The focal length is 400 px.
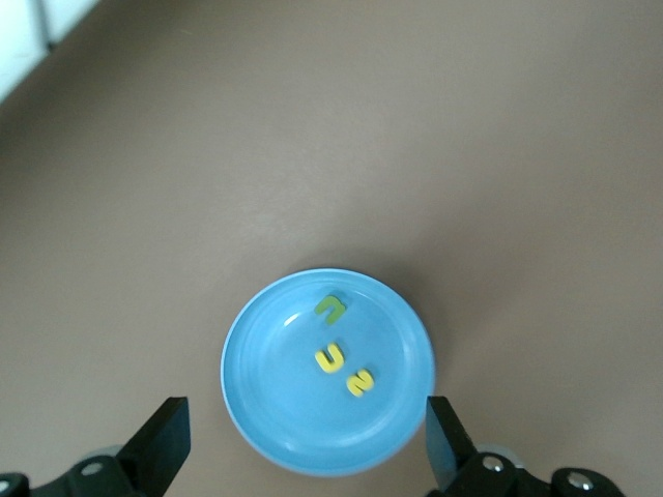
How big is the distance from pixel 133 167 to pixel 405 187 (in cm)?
26.2

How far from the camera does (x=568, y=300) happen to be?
392 mm

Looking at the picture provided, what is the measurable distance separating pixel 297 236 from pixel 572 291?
0.900 feet

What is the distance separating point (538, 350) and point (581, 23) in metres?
0.315

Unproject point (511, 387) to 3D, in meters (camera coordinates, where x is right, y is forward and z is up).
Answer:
(0.176, 0.398, -0.134)

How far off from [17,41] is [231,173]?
8.82 inches

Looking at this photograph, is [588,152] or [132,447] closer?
[132,447]

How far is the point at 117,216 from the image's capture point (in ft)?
1.265

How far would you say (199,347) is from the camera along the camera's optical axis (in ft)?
1.294

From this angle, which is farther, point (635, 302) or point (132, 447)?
point (635, 302)

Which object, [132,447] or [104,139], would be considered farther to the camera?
[104,139]

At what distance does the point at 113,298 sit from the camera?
0.391 metres

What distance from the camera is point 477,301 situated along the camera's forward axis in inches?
15.43

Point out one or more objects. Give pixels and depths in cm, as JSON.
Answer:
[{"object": "plate", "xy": [258, 413], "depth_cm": 38.6}]

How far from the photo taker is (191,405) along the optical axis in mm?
398

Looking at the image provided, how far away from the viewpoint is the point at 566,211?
0.386 metres

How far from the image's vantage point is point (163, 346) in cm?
39.4

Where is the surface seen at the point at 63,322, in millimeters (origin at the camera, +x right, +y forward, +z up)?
(-267, 392, -69)
